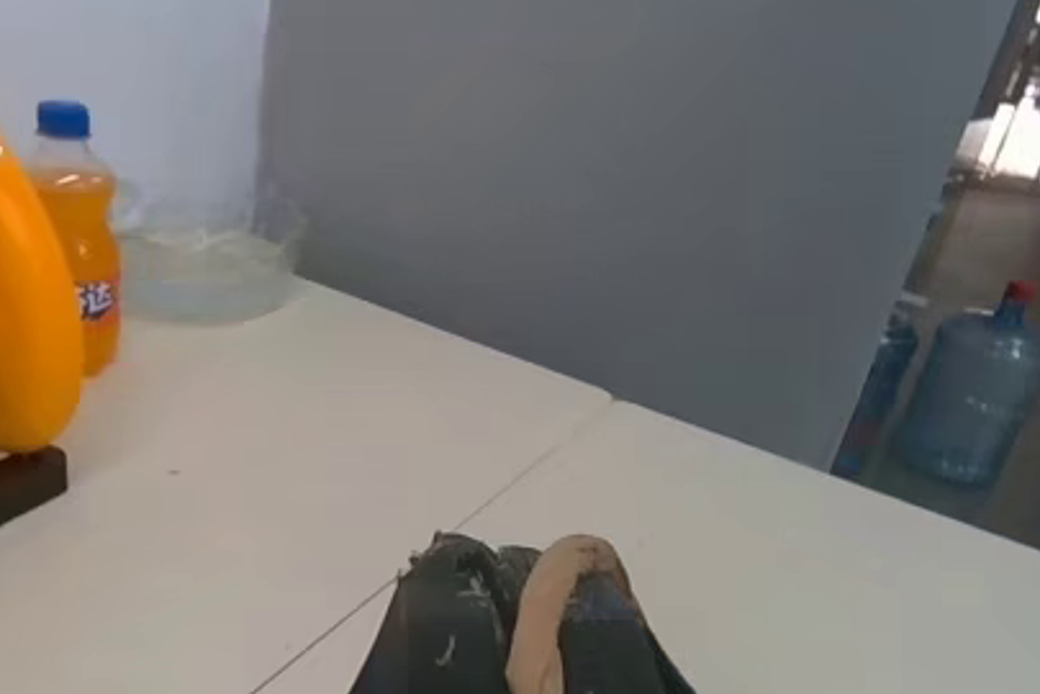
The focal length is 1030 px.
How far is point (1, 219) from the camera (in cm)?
38.1
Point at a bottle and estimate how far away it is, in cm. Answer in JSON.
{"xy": [75, 183], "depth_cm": 56.0}
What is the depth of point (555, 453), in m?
0.617
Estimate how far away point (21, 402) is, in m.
0.434
